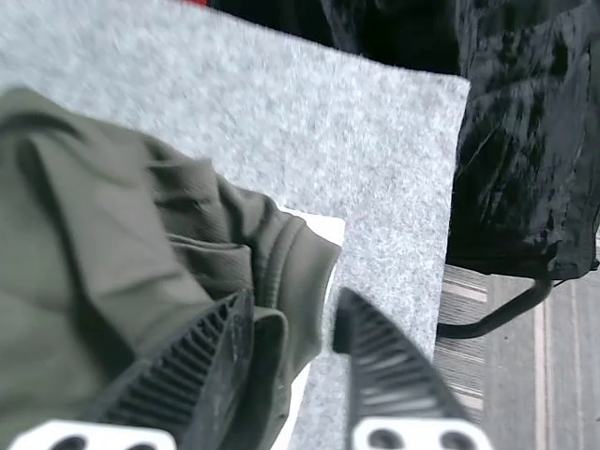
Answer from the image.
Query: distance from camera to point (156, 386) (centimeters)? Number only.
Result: 8.7
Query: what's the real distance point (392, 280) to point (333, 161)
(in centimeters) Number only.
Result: 7.5
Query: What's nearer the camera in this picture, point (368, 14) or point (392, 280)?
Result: point (392, 280)
